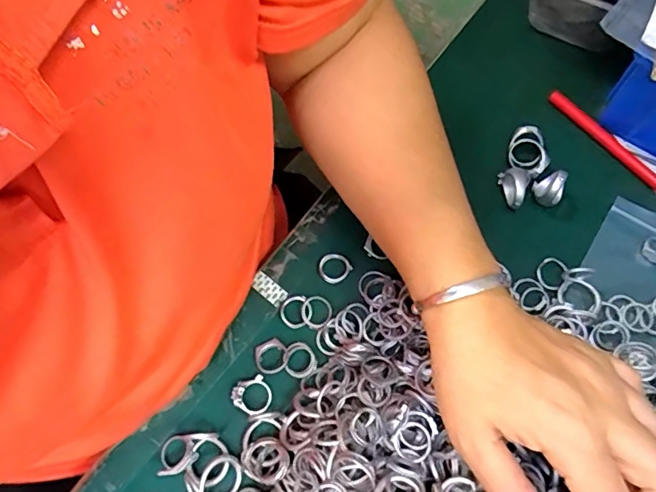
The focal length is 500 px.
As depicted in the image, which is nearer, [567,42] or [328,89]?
[328,89]

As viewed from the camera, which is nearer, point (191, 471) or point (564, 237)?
point (191, 471)

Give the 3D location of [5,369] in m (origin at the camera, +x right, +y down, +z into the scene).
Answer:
(-0.127, 0.049, 0.200)

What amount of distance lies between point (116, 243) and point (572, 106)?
0.347 metres

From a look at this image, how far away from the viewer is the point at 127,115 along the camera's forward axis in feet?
0.623

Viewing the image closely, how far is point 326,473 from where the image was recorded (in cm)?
27.8

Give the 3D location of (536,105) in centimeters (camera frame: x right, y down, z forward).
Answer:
(17.2, -11.6, 40.8)

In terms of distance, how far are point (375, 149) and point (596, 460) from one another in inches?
7.17

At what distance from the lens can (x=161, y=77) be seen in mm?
187

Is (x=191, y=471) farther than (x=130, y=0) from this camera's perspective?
Yes

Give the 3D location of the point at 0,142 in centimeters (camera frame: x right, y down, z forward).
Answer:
(-9.4, -3.0, 14.5)

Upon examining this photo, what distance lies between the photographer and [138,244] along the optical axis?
22.1cm

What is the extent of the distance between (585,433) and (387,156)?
0.163 meters

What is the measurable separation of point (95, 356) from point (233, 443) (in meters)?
0.125

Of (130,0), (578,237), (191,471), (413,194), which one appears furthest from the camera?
(578,237)

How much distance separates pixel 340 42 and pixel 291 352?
0.643 feet

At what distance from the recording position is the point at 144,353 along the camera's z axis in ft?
0.820

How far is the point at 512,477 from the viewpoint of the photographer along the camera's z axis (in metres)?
0.232

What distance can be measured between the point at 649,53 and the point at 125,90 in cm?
29.2

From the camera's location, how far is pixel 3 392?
0.202 metres

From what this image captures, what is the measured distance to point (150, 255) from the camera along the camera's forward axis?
228mm

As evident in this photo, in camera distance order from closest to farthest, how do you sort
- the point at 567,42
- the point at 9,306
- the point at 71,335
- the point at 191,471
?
the point at 9,306 < the point at 71,335 < the point at 191,471 < the point at 567,42

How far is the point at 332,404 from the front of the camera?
321mm
